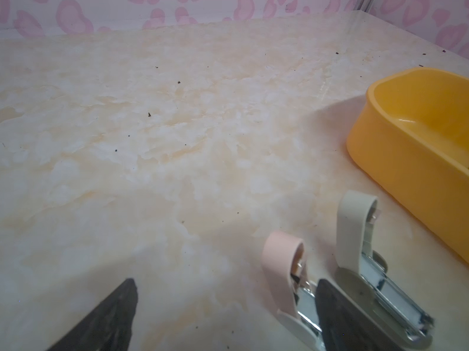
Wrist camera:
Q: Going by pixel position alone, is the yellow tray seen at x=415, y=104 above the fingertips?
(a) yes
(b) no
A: a
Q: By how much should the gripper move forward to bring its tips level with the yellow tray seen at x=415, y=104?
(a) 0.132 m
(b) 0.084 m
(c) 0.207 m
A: c
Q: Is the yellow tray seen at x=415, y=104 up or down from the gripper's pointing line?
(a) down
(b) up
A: b
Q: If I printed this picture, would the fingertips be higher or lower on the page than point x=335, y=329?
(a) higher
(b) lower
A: a
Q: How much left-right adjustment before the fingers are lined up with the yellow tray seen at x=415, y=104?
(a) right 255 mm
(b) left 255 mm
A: a
